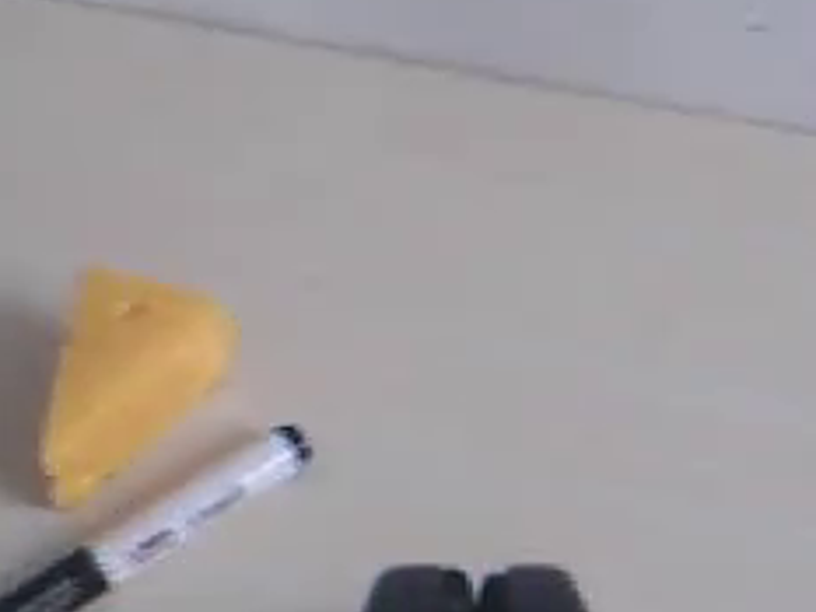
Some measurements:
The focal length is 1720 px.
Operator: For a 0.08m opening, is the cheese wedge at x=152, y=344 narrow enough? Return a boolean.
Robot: true
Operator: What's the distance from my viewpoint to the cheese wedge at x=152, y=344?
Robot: ~524mm
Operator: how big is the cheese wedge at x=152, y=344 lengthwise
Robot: ~59mm
